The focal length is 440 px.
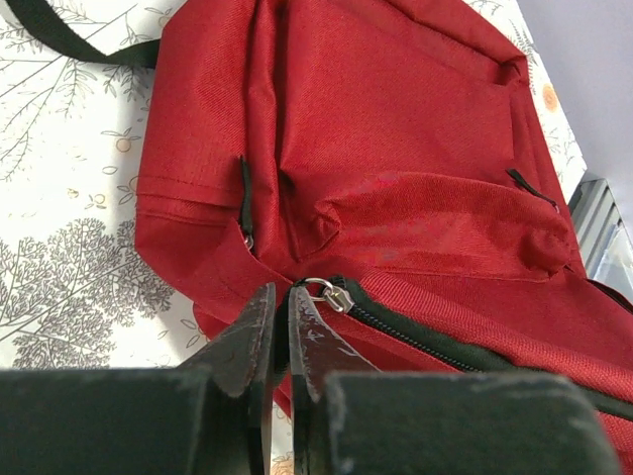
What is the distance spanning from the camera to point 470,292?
280mm

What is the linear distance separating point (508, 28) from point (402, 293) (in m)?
0.49

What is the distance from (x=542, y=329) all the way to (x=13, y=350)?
0.976 feet

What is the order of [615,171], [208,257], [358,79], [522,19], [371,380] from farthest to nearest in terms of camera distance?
1. [615,171]
2. [522,19]
3. [358,79]
4. [208,257]
5. [371,380]

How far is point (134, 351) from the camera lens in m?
0.24

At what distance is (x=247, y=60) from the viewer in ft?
0.85

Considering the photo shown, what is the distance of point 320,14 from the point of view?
28.6cm

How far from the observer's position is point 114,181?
0.795 feet

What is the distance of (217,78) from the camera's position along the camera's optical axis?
0.24 m

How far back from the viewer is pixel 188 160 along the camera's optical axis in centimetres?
22.4

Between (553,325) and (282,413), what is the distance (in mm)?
183

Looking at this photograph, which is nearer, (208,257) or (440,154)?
(208,257)

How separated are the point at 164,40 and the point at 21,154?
0.10 meters

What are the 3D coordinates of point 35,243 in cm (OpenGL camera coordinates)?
(-14.6, -0.3, -21.5)

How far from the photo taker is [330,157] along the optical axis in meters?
0.27

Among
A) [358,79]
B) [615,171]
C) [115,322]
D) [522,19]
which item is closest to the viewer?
[115,322]

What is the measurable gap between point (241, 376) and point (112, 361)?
0.638 ft

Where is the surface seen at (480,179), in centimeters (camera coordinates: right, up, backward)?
(13.0, 4.6, -35.5)

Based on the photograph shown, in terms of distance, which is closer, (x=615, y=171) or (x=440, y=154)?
(x=440, y=154)

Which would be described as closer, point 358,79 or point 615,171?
point 358,79

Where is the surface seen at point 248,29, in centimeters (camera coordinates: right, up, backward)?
(-4.1, 12.6, -26.2)

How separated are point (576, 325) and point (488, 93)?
219 millimetres

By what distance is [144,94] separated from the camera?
25.9 centimetres
